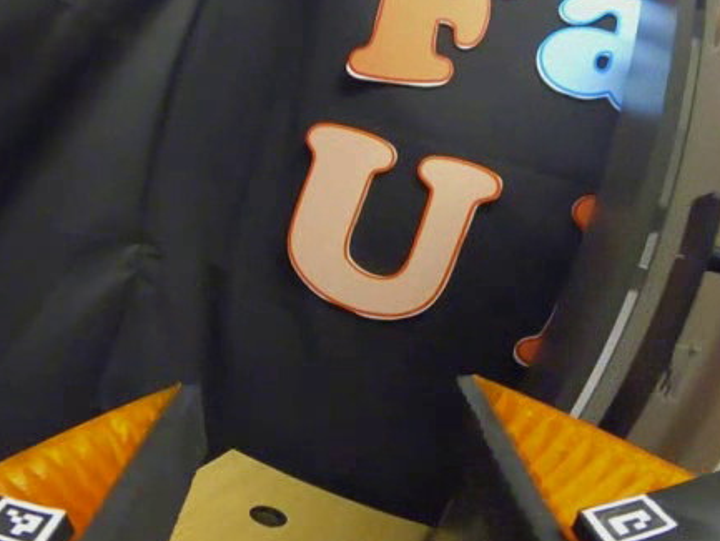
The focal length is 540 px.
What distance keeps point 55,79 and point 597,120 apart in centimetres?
79.5

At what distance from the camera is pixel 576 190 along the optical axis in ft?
2.476

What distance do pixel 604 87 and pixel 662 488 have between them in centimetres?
80.0

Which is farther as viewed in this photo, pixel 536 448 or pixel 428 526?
pixel 428 526

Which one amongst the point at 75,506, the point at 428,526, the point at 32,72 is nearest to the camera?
the point at 75,506

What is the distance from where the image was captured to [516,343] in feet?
2.666

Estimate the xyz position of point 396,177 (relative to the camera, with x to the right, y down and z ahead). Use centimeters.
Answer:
(5.8, -16.2, 81.1)

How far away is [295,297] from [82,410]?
0.473 m

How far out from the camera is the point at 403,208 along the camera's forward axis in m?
0.816

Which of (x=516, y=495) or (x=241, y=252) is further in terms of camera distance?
(x=241, y=252)

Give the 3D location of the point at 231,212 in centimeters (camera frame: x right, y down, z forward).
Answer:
(-22.2, -11.1, 90.2)

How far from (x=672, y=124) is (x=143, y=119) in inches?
28.49

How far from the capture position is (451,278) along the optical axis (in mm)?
816

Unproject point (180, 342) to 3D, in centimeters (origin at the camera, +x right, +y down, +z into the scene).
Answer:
(-32.8, 16.3, 95.2)

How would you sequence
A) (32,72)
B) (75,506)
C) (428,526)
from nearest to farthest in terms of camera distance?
(75,506)
(32,72)
(428,526)

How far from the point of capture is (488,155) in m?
0.774

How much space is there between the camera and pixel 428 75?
782 millimetres

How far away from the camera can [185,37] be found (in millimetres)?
760

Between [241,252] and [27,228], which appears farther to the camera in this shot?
[241,252]

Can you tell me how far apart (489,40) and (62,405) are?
1.011 meters

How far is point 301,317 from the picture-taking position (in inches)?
35.44

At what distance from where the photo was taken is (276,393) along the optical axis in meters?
0.952
